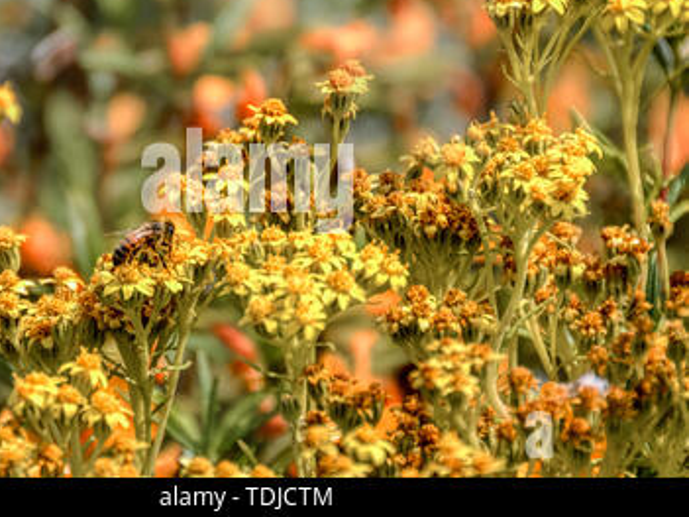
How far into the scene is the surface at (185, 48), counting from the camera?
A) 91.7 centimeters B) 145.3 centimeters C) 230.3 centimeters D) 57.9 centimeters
D
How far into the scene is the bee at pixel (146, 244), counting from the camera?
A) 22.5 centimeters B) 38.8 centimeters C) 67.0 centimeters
B
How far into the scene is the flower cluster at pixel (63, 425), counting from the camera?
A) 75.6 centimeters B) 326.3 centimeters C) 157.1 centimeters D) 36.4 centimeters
D
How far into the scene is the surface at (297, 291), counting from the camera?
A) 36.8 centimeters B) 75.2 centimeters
A
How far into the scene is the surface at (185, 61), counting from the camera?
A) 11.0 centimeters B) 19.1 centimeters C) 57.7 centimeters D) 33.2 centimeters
C
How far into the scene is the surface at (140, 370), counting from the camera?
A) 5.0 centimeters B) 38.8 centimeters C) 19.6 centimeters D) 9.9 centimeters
B
